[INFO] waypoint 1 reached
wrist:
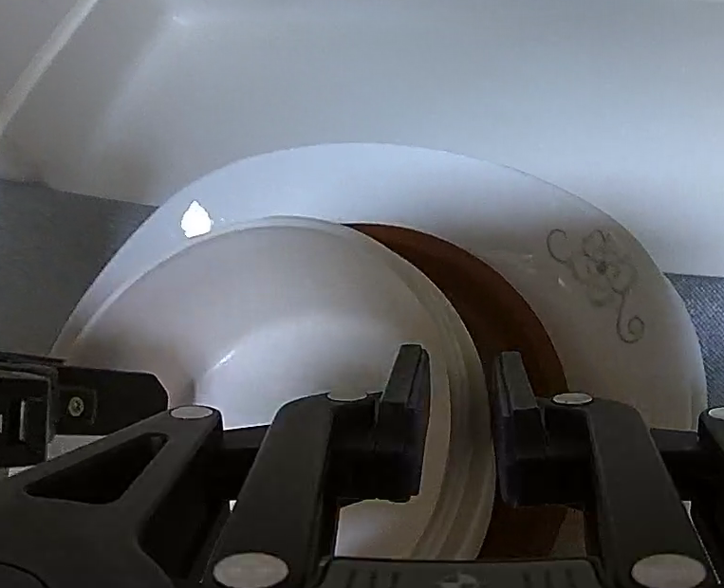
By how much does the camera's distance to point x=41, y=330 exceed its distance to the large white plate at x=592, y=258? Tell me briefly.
10.1 cm farther.
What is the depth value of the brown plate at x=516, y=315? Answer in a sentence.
It's roughly 20.2 cm from the lens.
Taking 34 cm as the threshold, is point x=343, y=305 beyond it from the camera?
no
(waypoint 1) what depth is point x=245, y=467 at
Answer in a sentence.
Its depth is about 9.4 cm.
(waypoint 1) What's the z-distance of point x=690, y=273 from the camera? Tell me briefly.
Around 22.0 cm.
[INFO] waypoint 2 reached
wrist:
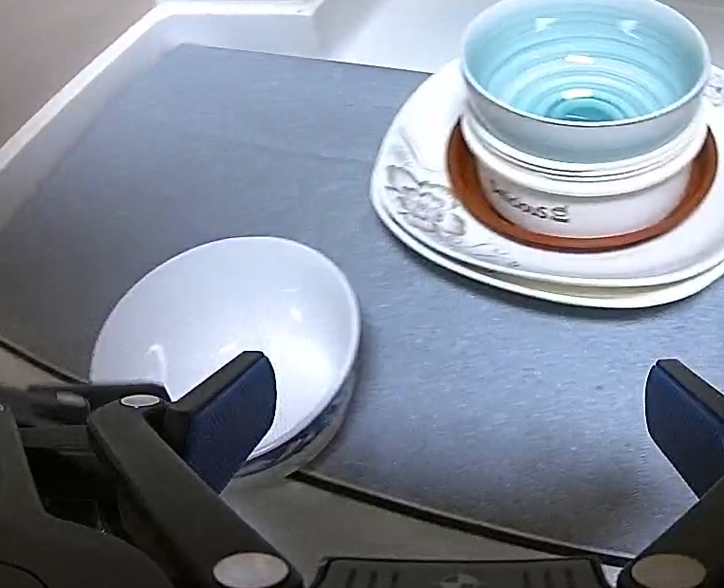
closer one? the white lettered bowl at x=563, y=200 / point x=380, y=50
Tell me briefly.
Looks like the white lettered bowl at x=563, y=200.
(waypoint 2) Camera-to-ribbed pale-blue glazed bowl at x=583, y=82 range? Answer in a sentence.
It's roughly 34.8 cm from the lens.
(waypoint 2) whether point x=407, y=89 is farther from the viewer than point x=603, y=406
yes
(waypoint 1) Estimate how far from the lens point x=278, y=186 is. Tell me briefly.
Depth: 24.6 cm.
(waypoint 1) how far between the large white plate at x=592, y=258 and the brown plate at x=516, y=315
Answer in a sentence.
It's about 2.8 cm.
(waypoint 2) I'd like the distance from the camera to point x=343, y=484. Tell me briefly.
Estimated at 29.6 cm.
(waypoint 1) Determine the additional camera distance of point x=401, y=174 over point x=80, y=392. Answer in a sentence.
Point x=401, y=174 is farther by 6.7 cm.
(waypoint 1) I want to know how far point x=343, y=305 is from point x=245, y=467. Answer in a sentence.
My estimate is 8.6 cm.
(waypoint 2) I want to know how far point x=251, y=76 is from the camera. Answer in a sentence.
Point x=251, y=76 sits about 50.5 cm away.
